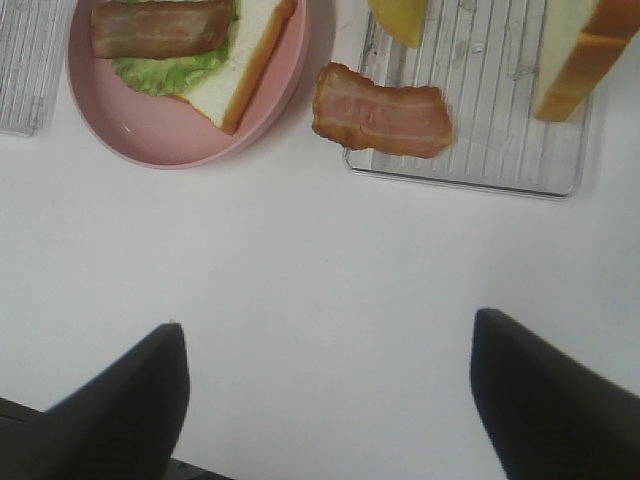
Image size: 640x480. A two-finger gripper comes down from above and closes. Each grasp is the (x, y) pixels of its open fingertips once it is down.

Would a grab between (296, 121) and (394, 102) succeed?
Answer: Yes

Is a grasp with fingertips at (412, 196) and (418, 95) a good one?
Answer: No

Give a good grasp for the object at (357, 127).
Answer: [[334, 56], [355, 169]]

